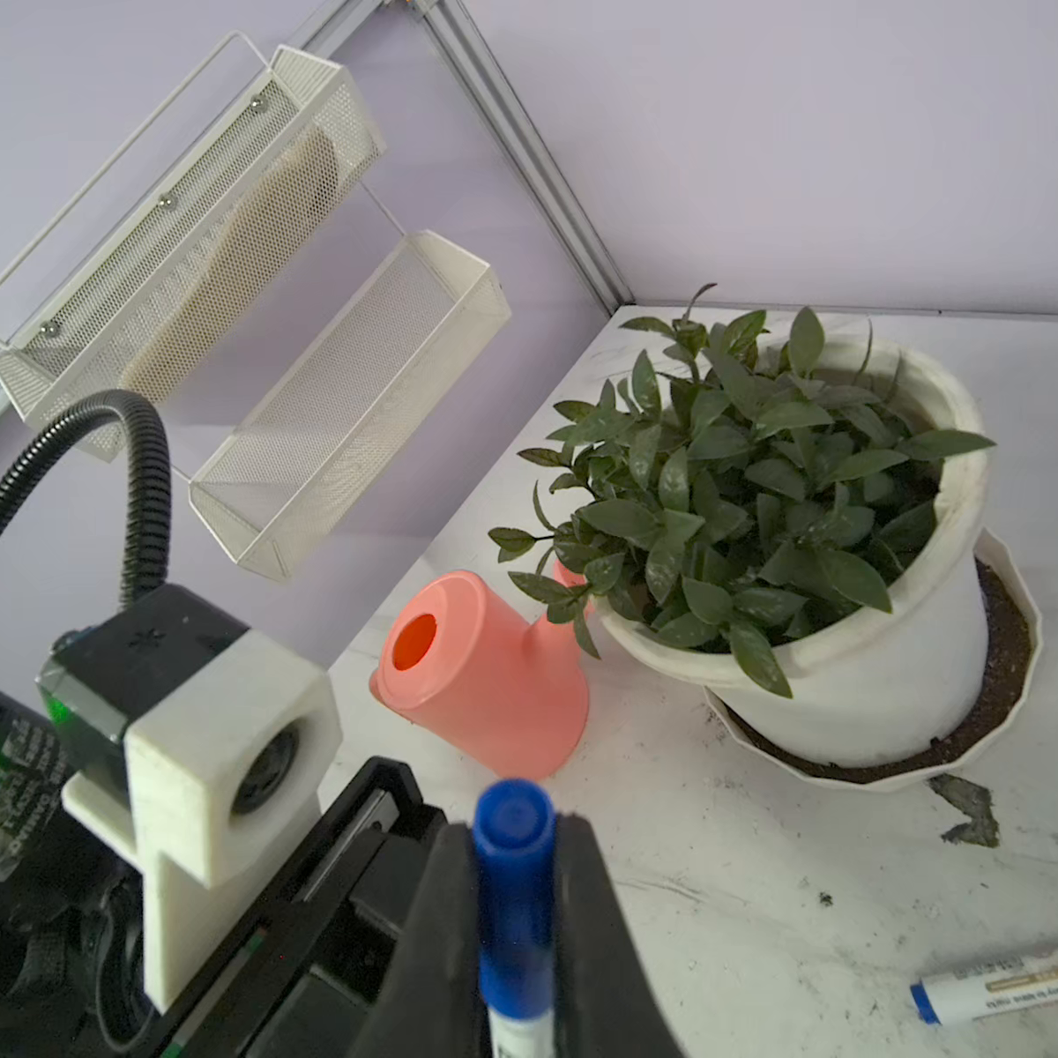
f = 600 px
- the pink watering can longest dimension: 14 centimeters
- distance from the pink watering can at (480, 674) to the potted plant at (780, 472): 21 centimeters
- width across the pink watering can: 9 centimeters
